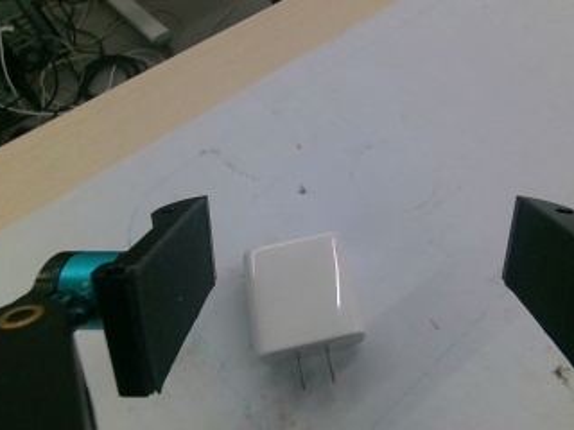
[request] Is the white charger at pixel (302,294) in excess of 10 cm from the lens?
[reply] yes
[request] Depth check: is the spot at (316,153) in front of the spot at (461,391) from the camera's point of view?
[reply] no
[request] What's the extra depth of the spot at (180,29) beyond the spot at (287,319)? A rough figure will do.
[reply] 122 cm
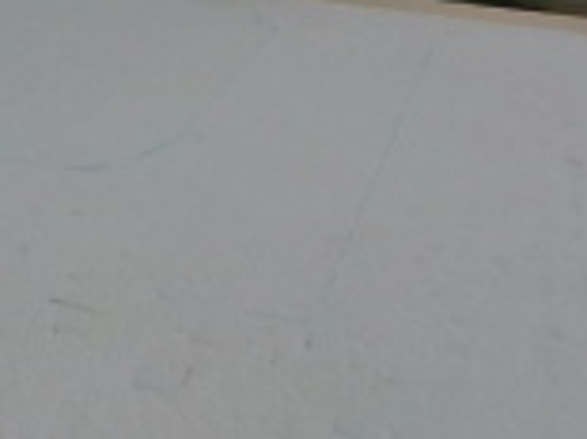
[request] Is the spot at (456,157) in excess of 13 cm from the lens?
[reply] yes
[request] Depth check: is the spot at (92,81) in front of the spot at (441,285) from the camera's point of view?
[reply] no
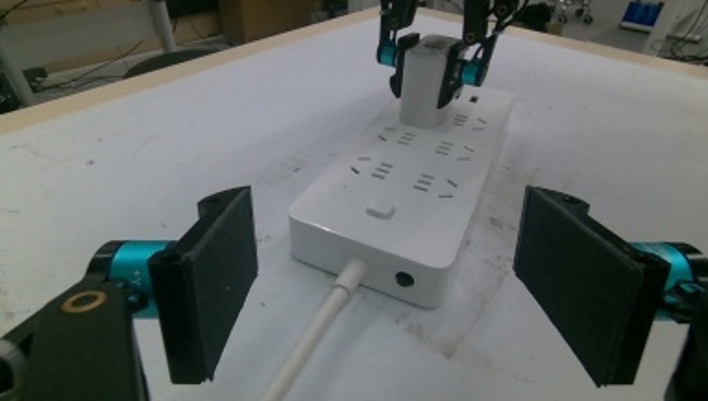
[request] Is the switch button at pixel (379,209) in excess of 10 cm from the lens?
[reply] yes
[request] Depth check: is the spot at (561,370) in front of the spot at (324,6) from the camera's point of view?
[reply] yes
